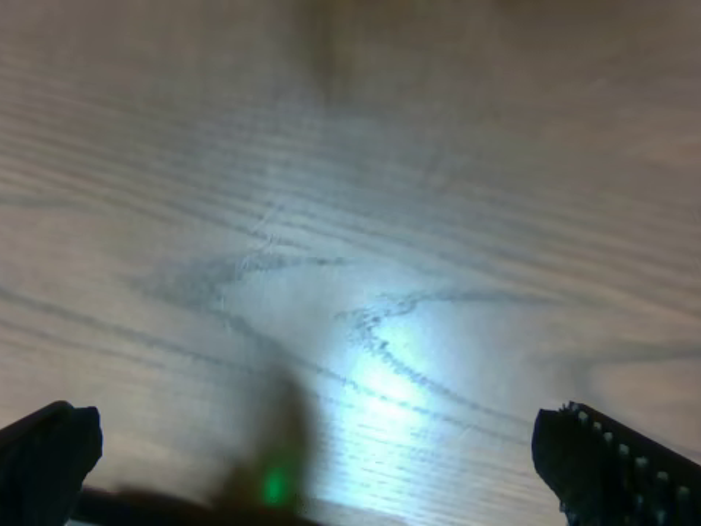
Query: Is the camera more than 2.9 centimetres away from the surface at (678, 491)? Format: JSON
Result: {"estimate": true}
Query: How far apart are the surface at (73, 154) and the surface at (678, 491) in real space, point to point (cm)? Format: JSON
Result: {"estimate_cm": 25.7}
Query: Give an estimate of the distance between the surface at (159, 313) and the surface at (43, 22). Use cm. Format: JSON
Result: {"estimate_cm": 15.1}
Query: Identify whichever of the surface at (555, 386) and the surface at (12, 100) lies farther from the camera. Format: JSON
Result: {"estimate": "surface at (555, 386)"}
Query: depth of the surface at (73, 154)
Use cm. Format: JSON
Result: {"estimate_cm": 22.6}
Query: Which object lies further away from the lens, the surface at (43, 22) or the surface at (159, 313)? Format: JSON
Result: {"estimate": "surface at (159, 313)"}
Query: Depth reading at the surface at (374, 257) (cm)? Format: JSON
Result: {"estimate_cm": 23.7}
